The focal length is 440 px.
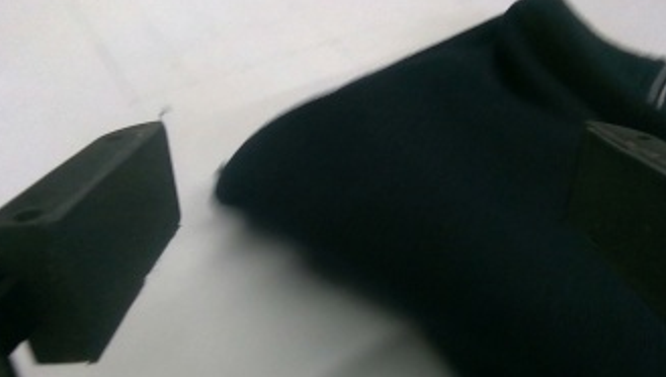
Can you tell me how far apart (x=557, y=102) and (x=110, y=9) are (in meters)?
0.26

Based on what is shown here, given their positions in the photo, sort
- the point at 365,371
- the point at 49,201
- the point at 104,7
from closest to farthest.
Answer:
1. the point at 49,201
2. the point at 365,371
3. the point at 104,7

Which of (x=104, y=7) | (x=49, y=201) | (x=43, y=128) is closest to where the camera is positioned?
(x=49, y=201)

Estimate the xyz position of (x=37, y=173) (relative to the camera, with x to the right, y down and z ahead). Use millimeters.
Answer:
(-121, -6, 184)

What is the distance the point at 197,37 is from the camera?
0.834 ft

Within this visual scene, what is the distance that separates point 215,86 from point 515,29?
0.550 ft

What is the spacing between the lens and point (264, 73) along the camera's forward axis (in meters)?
0.24

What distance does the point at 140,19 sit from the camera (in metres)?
0.26

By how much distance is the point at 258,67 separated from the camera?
0.799ft

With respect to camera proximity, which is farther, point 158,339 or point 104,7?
point 104,7

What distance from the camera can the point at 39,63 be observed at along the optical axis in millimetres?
225

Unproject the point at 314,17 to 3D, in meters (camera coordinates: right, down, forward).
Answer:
(-0.012, -0.112, 0.283)

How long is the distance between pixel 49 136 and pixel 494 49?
225mm

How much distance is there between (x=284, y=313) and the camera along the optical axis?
158 mm

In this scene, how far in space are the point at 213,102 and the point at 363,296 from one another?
0.407ft

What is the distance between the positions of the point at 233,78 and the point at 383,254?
13.6 centimetres

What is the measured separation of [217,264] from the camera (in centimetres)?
16.7

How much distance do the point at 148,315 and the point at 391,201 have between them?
91 mm

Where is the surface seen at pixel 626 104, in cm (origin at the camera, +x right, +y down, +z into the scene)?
(14.8, -4.2, 21.3)

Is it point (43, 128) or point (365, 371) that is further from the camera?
point (43, 128)

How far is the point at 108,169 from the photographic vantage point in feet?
0.24

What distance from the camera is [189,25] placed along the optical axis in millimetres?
261

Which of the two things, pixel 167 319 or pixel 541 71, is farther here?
pixel 541 71
